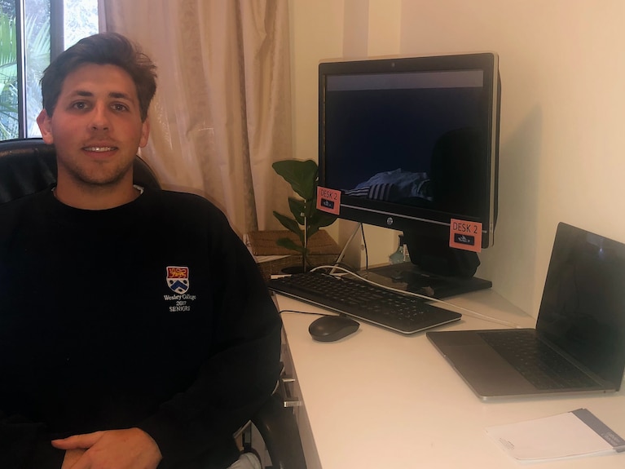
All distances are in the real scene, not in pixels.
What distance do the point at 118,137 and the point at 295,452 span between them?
0.73 m

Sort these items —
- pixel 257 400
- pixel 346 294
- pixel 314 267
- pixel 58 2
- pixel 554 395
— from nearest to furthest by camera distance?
pixel 554 395 < pixel 257 400 < pixel 346 294 < pixel 314 267 < pixel 58 2

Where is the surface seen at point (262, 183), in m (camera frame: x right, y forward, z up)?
(-0.17, 1.99, 0.18)

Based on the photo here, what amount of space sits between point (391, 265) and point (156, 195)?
0.72 metres

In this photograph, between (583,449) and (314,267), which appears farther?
(314,267)

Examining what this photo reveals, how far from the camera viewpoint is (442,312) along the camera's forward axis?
1229 mm

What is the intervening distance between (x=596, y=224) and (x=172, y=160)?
1359 mm

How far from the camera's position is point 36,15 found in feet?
6.95

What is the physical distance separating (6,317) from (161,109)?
101cm

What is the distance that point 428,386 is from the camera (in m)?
0.95

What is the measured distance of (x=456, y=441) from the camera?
0.79 meters

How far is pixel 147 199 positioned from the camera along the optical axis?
47.9 inches

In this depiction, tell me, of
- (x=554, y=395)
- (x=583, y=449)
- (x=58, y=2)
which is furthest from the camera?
(x=58, y=2)

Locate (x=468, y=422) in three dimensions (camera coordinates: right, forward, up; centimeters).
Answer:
(23, 84, -28)

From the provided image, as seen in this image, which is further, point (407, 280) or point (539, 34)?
point (407, 280)

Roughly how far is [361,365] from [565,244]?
0.44 metres

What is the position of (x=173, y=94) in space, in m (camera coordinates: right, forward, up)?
(-0.46, 1.90, 0.47)

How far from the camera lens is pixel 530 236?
1267 millimetres

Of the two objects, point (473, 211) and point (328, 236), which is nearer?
point (473, 211)

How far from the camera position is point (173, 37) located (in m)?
1.85

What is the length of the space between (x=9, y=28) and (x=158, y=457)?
1836 millimetres

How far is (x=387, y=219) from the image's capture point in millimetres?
1445

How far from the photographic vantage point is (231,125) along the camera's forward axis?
195 cm
